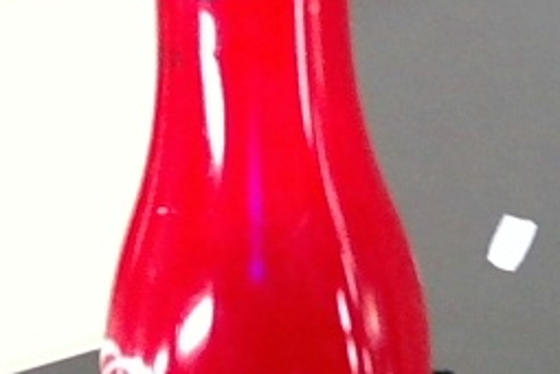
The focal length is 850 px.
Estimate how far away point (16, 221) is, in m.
0.491
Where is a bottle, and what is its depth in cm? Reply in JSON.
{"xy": [264, 350], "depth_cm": 10.2}
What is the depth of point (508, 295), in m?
0.478
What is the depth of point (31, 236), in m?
0.491
